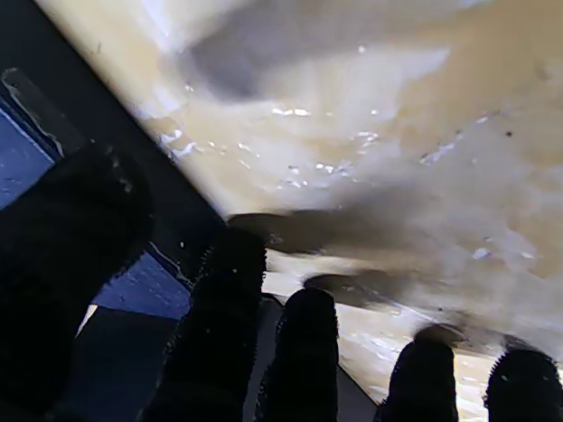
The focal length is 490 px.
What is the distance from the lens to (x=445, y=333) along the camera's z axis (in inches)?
6.42

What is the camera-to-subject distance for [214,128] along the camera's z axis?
131 mm

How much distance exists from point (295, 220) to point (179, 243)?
0.04m

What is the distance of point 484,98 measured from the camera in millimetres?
90

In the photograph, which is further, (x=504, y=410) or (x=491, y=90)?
(x=504, y=410)

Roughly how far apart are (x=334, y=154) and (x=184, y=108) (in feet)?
0.14

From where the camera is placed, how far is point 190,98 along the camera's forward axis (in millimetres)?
125

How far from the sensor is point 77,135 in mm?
128

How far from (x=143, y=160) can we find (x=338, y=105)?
0.06 meters

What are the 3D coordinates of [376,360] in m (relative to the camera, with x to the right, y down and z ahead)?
(0.039, 0.062, 0.204)

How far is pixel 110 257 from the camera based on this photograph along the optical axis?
0.264 feet

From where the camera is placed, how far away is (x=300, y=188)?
135 millimetres

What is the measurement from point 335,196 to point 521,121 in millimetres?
51

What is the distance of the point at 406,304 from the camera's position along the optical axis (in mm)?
159

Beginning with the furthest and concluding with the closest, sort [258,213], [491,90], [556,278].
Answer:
1. [258,213]
2. [556,278]
3. [491,90]

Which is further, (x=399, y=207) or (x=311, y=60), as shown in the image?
(x=399, y=207)

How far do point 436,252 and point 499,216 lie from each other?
0.91 inches

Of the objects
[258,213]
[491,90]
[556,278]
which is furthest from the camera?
[258,213]

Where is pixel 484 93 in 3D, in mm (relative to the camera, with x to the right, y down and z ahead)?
(36, -21, 90)

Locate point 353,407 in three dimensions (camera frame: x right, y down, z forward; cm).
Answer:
(3.5, 9.6, 23.8)

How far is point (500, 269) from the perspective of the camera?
0.413ft

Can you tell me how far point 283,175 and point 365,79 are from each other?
1.66 inches

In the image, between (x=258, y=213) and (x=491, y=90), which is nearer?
(x=491, y=90)
